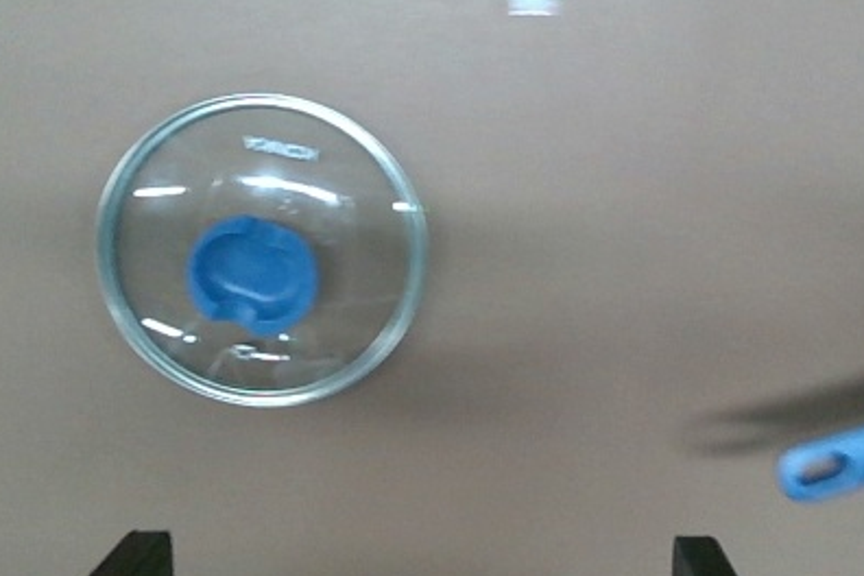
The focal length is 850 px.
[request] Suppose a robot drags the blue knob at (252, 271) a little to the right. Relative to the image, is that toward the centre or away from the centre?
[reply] toward the centre
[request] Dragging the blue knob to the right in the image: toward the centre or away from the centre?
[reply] toward the centre
